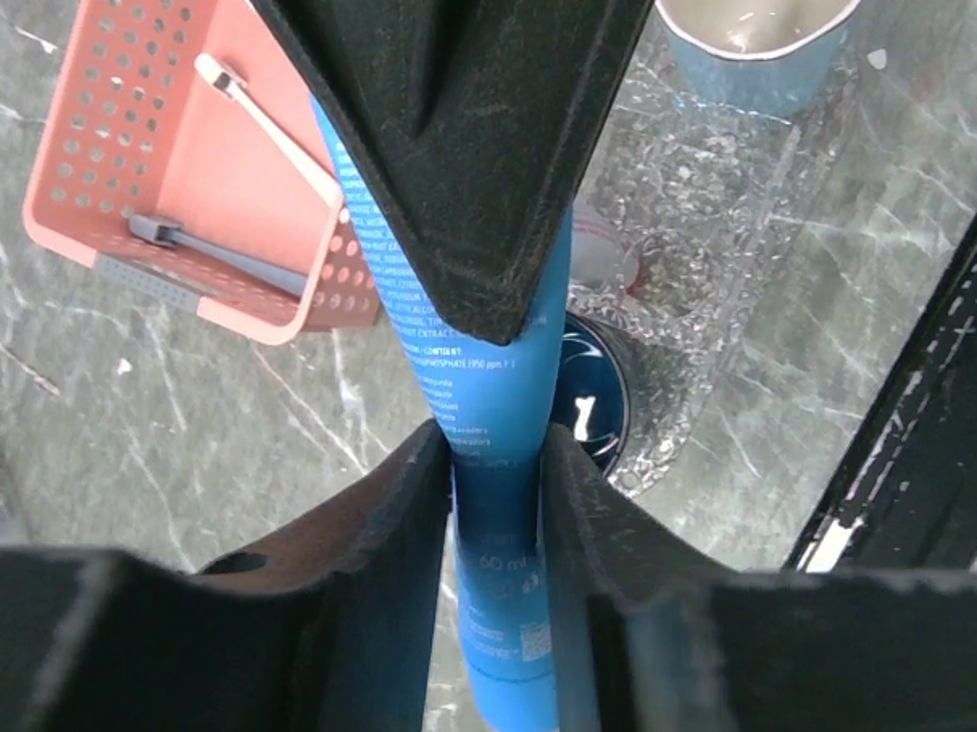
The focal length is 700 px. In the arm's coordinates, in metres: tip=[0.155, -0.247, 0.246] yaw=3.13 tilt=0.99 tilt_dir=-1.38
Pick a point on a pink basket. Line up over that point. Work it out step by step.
Pink basket: pixel (153, 149)
Going straight down, the gripper lands at: (614, 423)
Error right in the image ≈ -0.320 m
Error up in the image ≈ 0.174 m
Image right, in the arm's axes = (cos(yaw), sin(yaw)) = (cos(3.13), sin(3.13)) = (-1.000, 0.012)
Image up, in the arm's axes = (-sin(yaw), cos(yaw)) = (-0.012, -1.000)
Move = error right × image right + error up × image up = -0.320 × (-1.000, 0.012) + 0.174 × (-0.012, -1.000) = (0.318, -0.178) m
New position = tip + move = (0.155, -0.247) + (0.318, -0.178) = (0.473, -0.425) m
Length of the move = √(0.318² + (-0.178)²) = 0.364 m
Lined up to begin with (within 0.02 m)? 0.364 ≥ 0.02, so no
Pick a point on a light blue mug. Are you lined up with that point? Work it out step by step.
Light blue mug: pixel (756, 15)
Going straight down, the gripper lands at: (614, 423)
Error right in the image ≈ 0.062 m
Error up in the image ≈ 0.208 m
Image right, in the arm's axes = (cos(yaw), sin(yaw)) = (cos(3.13), sin(3.13)) = (-1.000, 0.012)
Image up, in the arm's axes = (-sin(yaw), cos(yaw)) = (-0.012, -1.000)
Move = error right × image right + error up × image up = 0.062 × (-1.000, 0.012) + 0.208 × (-0.012, -1.000) = (-0.064, -0.207) m
New position = tip + move = (0.155, -0.247) + (-0.064, -0.207) = (0.091, -0.454) m
Length of the move = √((-0.064)² + (-0.207)²) = 0.217 m
Lined up (within 0.02 m)? 0.217 ≥ 0.02, so no
